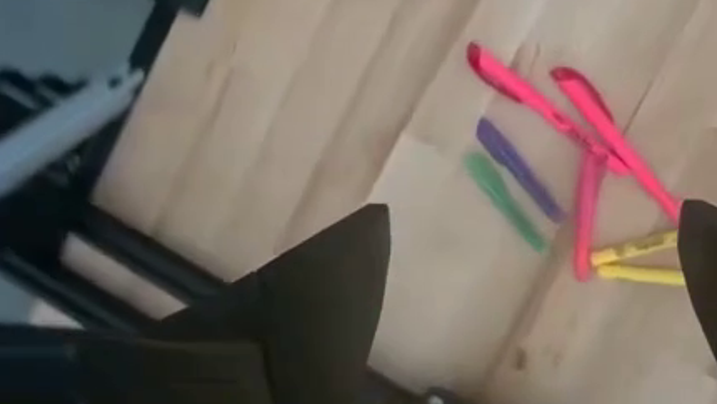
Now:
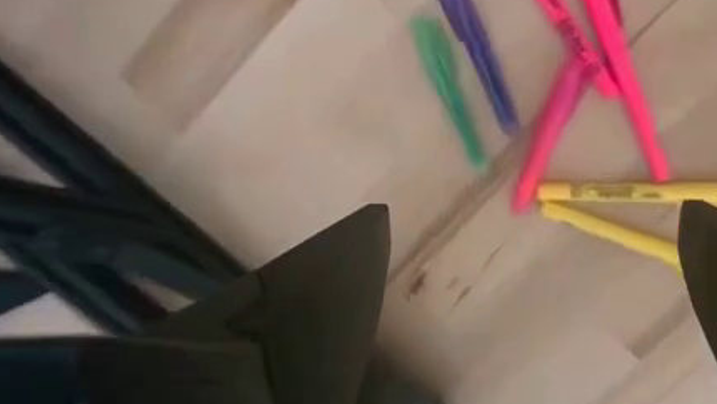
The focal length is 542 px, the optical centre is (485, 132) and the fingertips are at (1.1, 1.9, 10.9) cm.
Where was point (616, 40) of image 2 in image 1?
[613, 133]
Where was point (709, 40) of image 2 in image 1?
[682, 113]
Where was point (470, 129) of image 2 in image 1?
[527, 226]
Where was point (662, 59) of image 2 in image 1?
[652, 136]
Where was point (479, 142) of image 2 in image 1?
[536, 234]
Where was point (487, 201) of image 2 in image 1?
[556, 276]
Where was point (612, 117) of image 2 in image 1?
[630, 188]
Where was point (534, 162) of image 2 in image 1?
[581, 238]
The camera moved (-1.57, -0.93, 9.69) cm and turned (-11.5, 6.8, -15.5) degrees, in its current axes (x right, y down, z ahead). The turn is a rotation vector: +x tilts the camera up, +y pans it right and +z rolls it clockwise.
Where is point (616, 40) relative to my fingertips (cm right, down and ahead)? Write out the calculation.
Same point in image 1: (613, 133)
Lens distortion: small
Without the rotation = (613, 133) rotated by (11.5, -6.8, 15.5) degrees = (558, 51)
Shift in x = 558 - 616 = -58 px
Pixels from centre = 558 - 485 = 73 px
Depth = (focal length * move right - pixels from centre * move ahead) / shift = (542 * (-1.57) - 73 * 9.69) / (-58) = (-850.94 - 707.37) / (-58) = -1558.31 / (-58) = 26.9 cm
Right of the camera = (x - centre x) * depth / focal length = (616 - 485) * 26.9 / 542 = 6.5 cm
Down from the camera = (y - centre y) * depth / focal length = (40 - 132) * 26.9 / 542 = -4.6 cm
From the fingertips = (right, down, depth) - fingertips = (6.5, -4.6, 26.9) - (1.1, 1.9, 10.9) = (5.4, -6.5, 16.0) cm
Between the fingers? no
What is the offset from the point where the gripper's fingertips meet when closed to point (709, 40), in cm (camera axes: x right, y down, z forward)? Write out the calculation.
Same point in image 1: (682, 113)
Lens distortion: small
Without the rotation = (682, 113) rotated by (11.5, -6.8, 15.5) degrees = (628, 50)
Shift in x = 628 - 709 = -81 px
Pixels from centre = 628 - 485 = 143 px
Depth = (focal length * move right - pixels from centre * move ahead) / shift = (542 * (-1.57) - 143 * 9.69) / (-81) = (-850.94 - 1385.67) / (-81) = -2236.61 / (-81) = 27.6 cm
Right of the camera = (x - centre x) * depth / focal length = (709 - 485) * 27.6 / 542 = 11.4 cm
Down from the camera = (y - centre y) * depth / focal length = (40 - 132) * 27.6 / 542 = -4.7 cm
From the fingertips = (right, down, depth) - fingertips = (11.4, -4.7, 27.6) - (1.1, 1.9, 10.9) = (10.3, -6.6, 16.7) cm
Between the fingers? no
